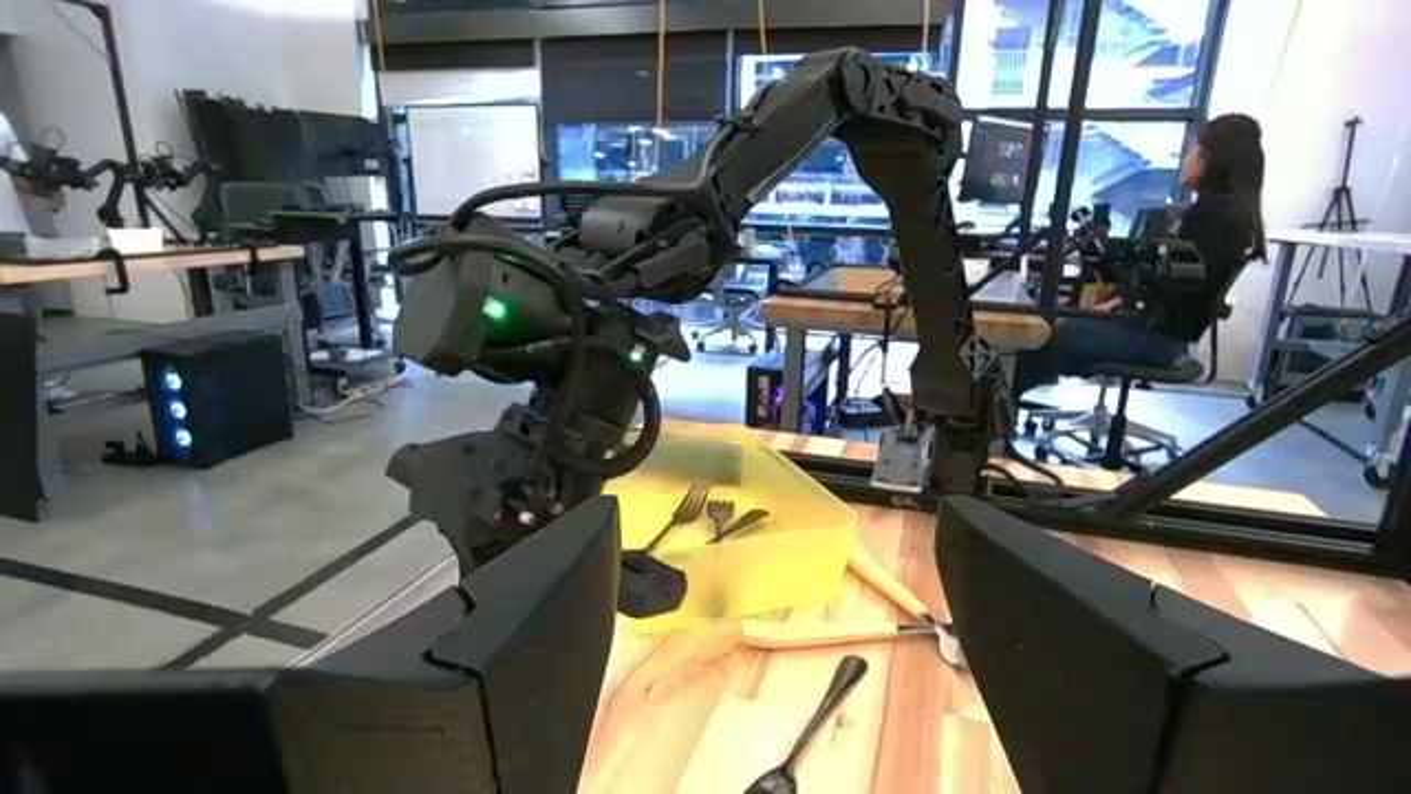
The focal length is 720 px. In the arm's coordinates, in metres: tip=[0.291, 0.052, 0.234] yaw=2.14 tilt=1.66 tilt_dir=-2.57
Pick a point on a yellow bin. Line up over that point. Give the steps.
Yellow bin: at (766, 572)
Spot straight below the gripper: below the picture
Gap right in the picture ≈ 0.034 m
Gap up in the picture ≈ 0.371 m
Picture right, in the arm's axes = (cos(yaw), sin(yaw)) = (cos(2.14), sin(2.14)) = (-0.539, 0.842)
Picture up, in the arm's axes = (-sin(yaw), cos(yaw)) = (-0.842, -0.539)
Move = gap right * picture right + gap up * picture up = 0.034 * (-0.539, 0.842) + 0.371 * (-0.842, -0.539) = (-0.331, -0.171) m
Target = tip + move = (0.291, 0.052) + (-0.331, -0.171) = (-0.040, -0.119) m
Length of the move = sqrt((-0.331)^2 + (-0.171)^2) = 0.373 m
Lined up before moving (within 0.02 m)? 0.373 >= 0.02, so no
